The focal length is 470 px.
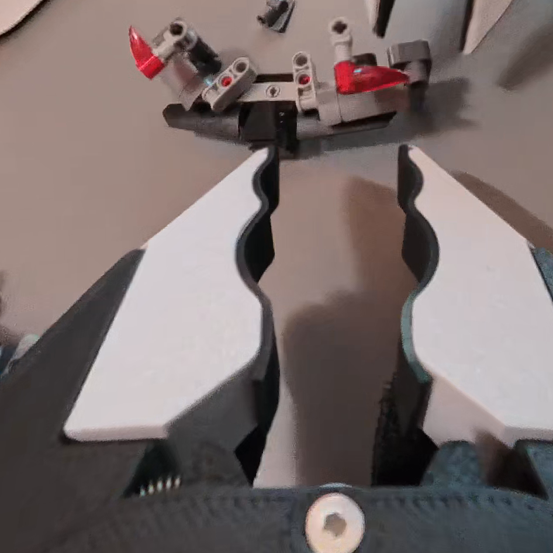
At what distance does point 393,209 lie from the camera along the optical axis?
0.564 feet

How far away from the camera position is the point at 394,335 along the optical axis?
161 millimetres

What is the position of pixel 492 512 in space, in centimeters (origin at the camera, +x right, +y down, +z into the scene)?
(2.4, 2.4, 5.2)

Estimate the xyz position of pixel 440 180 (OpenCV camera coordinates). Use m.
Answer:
(0.040, -0.024, 0.107)

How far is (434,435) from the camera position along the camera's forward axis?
7.5cm

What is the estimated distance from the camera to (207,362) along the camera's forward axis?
0.249 ft

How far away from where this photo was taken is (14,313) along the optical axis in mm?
213

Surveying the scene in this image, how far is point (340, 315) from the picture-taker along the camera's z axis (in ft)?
0.553

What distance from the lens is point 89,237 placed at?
0.695ft

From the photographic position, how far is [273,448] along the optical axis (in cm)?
16.5

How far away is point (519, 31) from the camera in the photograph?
6.78 inches

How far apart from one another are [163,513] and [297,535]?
0.014 metres

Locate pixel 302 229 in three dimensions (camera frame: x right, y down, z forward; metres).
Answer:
(0.012, -0.020, 0.182)
